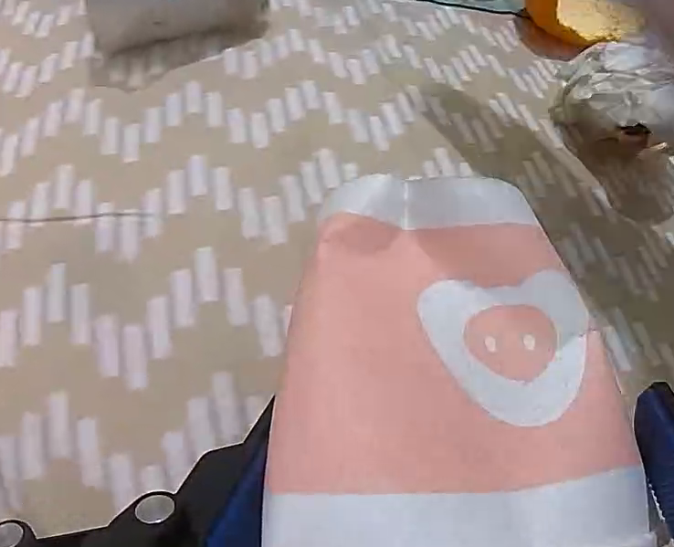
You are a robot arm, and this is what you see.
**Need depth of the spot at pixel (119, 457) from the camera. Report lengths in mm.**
Roughly 112mm.

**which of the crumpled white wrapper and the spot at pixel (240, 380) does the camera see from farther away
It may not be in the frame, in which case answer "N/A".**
It's the crumpled white wrapper.

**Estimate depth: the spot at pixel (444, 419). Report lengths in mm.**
Roughly 99mm.

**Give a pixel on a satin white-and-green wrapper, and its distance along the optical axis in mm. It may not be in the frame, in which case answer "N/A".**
N/A

